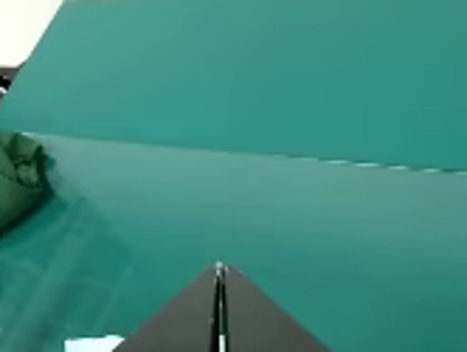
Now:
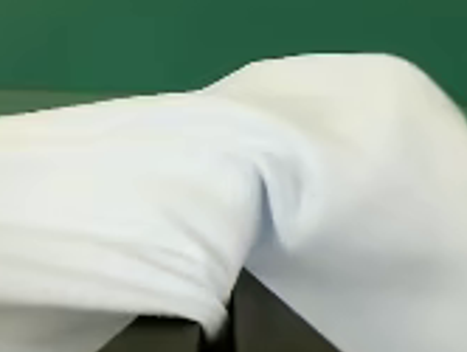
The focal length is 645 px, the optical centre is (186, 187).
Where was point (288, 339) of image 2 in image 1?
on the gripper
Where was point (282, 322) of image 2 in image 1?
on the gripper
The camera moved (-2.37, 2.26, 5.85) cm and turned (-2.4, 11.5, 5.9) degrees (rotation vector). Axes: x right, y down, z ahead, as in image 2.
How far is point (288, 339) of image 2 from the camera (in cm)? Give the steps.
Same point in image 1: it moves with the camera, so can't triangulate
Estimated depth ≈ 12.1 cm
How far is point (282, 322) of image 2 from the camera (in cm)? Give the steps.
Same point in image 1: it moves with the camera, so can't triangulate
Estimated depth ≈ 13.0 cm
